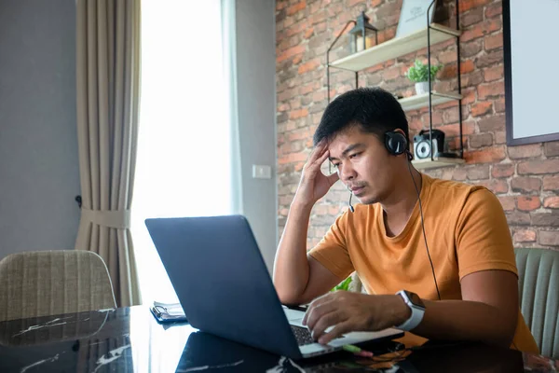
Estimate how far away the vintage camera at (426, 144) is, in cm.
253.1
